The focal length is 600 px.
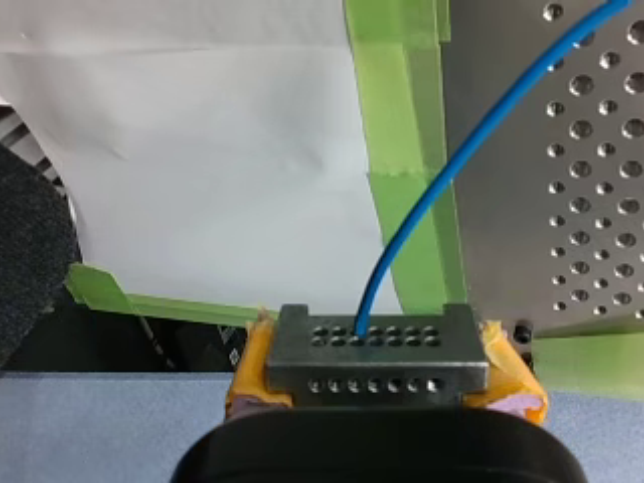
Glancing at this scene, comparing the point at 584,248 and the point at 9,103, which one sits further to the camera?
the point at 9,103

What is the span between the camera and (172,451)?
0.483 metres

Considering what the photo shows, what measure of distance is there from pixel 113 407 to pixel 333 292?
0.206 meters

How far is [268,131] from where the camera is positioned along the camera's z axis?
317 mm

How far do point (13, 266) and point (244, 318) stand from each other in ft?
0.512

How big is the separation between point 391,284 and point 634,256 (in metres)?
0.135

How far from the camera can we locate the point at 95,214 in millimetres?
452

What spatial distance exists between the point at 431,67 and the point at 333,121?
58mm

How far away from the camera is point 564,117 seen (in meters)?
0.246

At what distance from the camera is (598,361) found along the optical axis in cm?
32.2

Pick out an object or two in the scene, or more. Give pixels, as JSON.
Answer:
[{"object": "thin blue cable", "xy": [419, 206]}]

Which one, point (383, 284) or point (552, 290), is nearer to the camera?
point (552, 290)

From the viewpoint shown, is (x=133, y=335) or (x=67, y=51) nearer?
(x=67, y=51)

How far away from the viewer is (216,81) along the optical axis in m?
0.311

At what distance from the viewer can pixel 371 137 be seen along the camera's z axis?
28.9 cm

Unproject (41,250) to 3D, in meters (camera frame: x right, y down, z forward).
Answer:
(-0.191, 0.006, 0.430)

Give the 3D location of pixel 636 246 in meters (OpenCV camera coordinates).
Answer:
(0.147, 0.002, 0.275)

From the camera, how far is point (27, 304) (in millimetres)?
416
